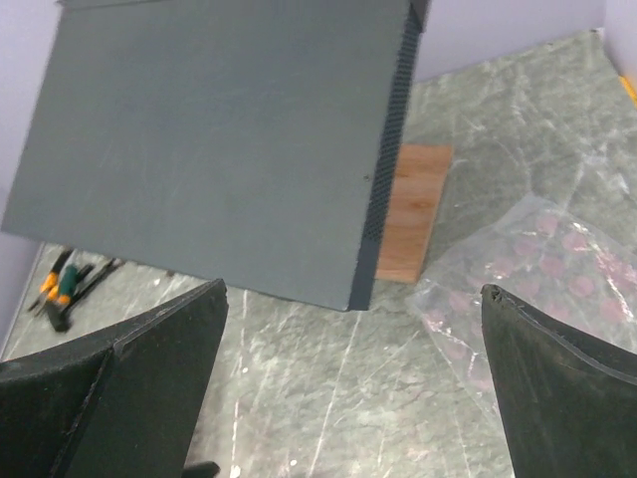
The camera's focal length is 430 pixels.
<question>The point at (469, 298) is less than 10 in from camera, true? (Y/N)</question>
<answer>N.</answer>
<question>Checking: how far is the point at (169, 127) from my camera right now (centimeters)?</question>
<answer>42.3 cm.</answer>
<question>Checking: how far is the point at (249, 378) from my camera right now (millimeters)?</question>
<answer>596 mm.</answer>
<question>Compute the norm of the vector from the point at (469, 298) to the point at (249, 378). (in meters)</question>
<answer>0.311 m.</answer>
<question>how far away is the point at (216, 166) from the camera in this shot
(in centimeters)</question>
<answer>38.8 cm.</answer>
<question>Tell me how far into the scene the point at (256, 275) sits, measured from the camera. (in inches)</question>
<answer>13.8 in.</answer>
